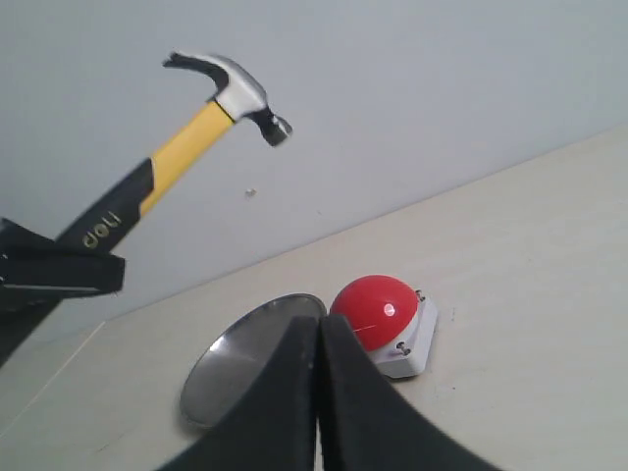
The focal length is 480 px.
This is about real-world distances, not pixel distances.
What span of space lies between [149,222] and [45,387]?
38.4 cm

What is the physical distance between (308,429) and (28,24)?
2.553 ft

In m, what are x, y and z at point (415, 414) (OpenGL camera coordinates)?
(0.016, -0.031, -0.076)

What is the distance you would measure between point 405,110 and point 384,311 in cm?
30.9

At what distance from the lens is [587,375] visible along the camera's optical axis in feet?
1.11

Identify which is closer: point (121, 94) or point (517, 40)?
point (517, 40)

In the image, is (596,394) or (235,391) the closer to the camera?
(596,394)

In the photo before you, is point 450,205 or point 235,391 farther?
point 450,205

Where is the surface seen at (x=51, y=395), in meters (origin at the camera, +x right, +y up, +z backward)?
(-0.460, -0.315, -0.862)

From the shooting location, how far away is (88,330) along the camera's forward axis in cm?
105.2

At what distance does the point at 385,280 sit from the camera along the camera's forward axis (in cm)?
44.3

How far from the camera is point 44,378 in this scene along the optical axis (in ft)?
3.13

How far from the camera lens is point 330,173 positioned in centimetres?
70.3

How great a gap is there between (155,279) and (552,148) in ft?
2.31

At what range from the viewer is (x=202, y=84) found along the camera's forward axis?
2.189 feet

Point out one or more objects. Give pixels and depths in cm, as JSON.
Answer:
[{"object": "button", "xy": [376, 308], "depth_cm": 42.2}]

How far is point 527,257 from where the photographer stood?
0.47 metres

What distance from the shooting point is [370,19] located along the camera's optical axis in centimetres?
57.4
